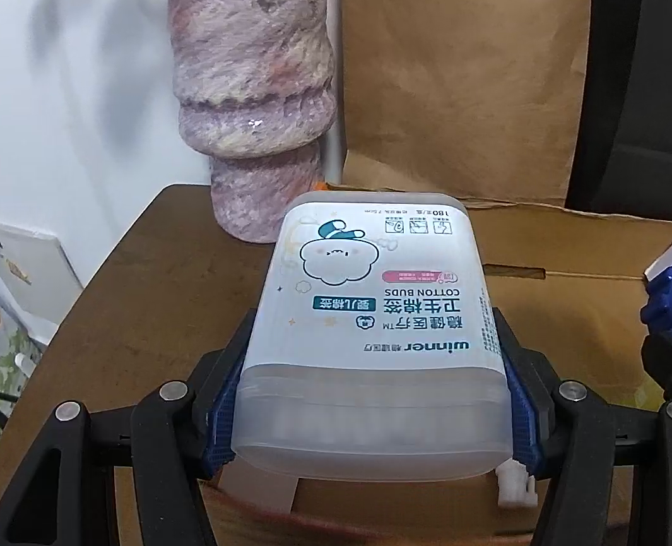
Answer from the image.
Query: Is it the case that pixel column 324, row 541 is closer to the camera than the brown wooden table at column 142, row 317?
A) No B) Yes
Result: B
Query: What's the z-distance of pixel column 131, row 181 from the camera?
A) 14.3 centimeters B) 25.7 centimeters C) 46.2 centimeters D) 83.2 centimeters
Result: C
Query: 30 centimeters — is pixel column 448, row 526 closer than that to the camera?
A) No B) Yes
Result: B
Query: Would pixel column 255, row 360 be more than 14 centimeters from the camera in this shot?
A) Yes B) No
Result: B
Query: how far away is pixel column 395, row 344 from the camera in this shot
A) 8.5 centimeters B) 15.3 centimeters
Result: A
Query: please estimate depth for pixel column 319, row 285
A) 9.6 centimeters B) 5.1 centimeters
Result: A
